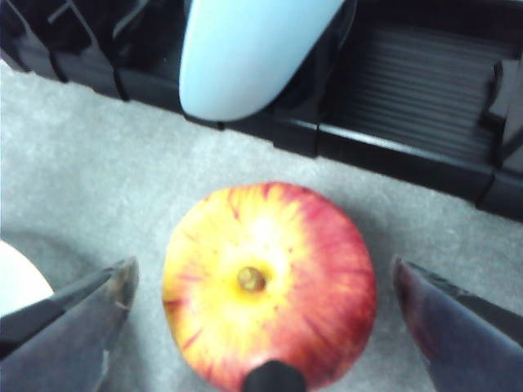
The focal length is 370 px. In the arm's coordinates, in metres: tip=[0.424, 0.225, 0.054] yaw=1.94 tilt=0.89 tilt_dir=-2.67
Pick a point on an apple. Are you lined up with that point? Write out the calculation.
Apple: at (270, 282)
Spot straight below the gripper: (267, 265)
Gap right in the picture: about 0.003 m
Gap up in the picture: about -0.014 m
Picture right, in the arm's axes = (cos(yaw), sin(yaw)) = (cos(1.94), sin(1.94)) = (-0.361, 0.933)
Picture up, in the arm's axes = (-sin(yaw), cos(yaw)) = (-0.933, -0.361)
Move = gap right * picture right + gap up * picture up = 0.003 * (-0.361, 0.933) + (-0.014) * (-0.933, -0.361) = (0.012, 0.008) m
New position = tip + move = (0.424, 0.225) + (0.012, 0.008) = (0.436, 0.233) m
Length of the move = sqrt(0.012^2 + 0.008^2) = 0.014 m
Lined up (within 0.02 m)? 0.014 < 0.02, so yes
